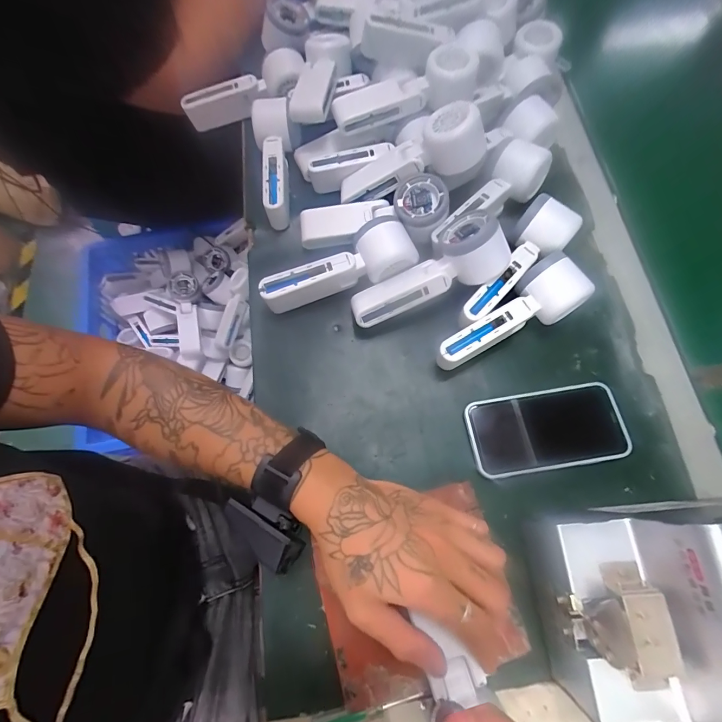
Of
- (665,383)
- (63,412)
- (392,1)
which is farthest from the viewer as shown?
(392,1)

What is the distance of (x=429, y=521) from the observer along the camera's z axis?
28.3 cm

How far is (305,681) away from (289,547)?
126 millimetres

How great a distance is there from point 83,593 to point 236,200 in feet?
2.186

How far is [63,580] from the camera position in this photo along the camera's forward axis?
0.851ft

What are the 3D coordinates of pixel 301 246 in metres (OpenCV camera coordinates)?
(-0.067, -0.129, 0.437)

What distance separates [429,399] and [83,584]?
0.315 meters

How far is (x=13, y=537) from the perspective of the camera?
0.232 m

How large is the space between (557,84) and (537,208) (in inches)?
7.49

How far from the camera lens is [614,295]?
1.370ft

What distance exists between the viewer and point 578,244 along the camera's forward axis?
0.440 metres

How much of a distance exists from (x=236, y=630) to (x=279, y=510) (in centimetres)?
26.2

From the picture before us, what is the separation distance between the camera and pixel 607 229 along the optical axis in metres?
0.445

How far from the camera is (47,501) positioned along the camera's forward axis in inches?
10.39

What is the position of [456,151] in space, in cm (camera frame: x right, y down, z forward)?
(9.7, -21.4, 39.6)

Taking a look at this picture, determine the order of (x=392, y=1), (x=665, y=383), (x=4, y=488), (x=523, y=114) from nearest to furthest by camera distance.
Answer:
(x=4, y=488) → (x=665, y=383) → (x=523, y=114) → (x=392, y=1)

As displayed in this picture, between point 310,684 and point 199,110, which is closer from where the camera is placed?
point 310,684

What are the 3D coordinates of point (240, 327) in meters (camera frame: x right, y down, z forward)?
(-0.240, -0.067, 0.773)

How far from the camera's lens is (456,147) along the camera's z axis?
0.392 meters

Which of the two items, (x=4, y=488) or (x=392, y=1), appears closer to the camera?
(x=4, y=488)

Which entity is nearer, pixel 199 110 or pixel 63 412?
pixel 63 412

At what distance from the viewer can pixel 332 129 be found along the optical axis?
0.466 m

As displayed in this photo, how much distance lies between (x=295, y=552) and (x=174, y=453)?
0.127 metres
